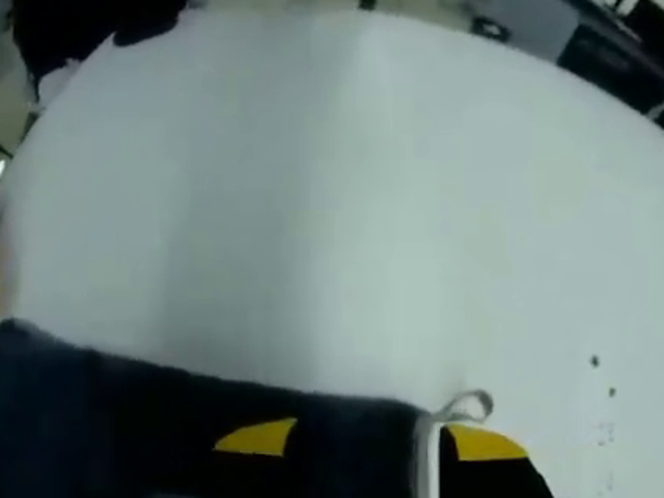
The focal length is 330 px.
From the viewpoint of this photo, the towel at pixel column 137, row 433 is 14.6 centimetres away.
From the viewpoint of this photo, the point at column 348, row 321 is 19.1 centimetres away.
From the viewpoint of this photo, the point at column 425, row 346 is 18.7 centimetres away.
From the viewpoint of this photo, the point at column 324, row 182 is 23.7 centimetres away.
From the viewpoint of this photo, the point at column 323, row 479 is 14.6 centimetres away.
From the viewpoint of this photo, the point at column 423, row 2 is 224.5 centimetres away.
